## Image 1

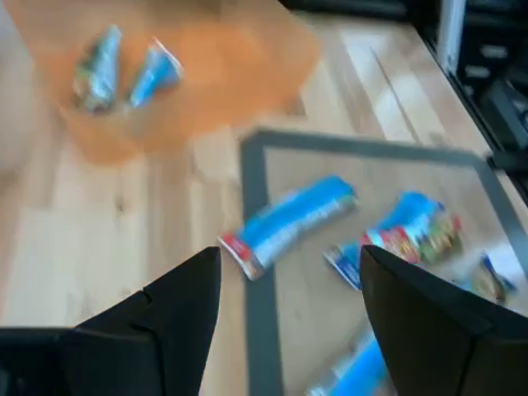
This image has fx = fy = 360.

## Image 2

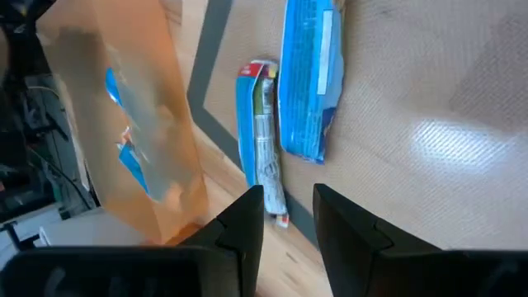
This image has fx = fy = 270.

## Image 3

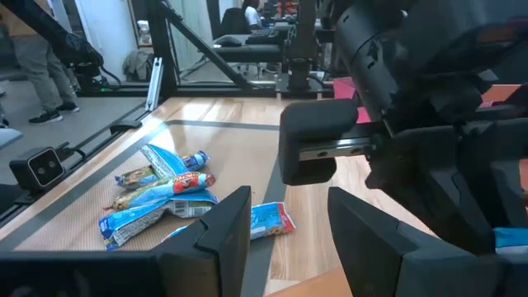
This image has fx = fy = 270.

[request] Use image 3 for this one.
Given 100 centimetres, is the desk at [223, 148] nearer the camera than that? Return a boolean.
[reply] true
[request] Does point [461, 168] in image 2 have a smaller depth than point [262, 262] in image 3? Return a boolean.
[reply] true
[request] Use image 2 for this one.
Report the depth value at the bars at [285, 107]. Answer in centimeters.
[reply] 17.9
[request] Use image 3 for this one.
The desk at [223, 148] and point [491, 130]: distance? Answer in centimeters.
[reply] 39.6
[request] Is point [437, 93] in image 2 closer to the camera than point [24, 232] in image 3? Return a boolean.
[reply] true
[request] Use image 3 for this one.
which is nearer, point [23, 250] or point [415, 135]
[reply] point [415, 135]
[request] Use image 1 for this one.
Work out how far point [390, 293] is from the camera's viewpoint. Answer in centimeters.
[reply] 8.5
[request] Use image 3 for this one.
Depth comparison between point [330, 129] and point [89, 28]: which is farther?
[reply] point [89, 28]
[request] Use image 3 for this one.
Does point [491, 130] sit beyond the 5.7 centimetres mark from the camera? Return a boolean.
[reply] true
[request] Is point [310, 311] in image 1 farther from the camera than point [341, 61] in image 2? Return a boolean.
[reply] true
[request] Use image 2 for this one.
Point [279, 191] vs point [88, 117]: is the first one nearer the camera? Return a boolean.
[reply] true
